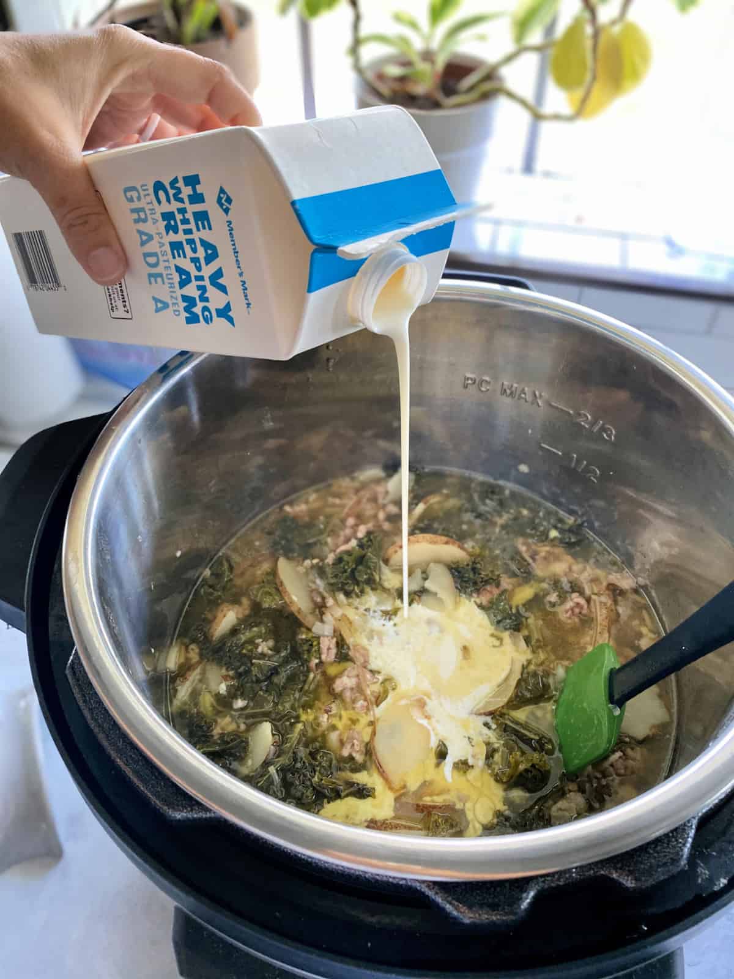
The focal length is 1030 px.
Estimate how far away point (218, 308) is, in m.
0.34
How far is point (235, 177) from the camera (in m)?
0.31
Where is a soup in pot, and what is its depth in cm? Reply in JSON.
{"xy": [410, 670], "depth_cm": 43.1}
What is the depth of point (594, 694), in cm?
38.5
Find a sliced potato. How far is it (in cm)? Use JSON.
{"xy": [399, 744], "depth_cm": 40.3}
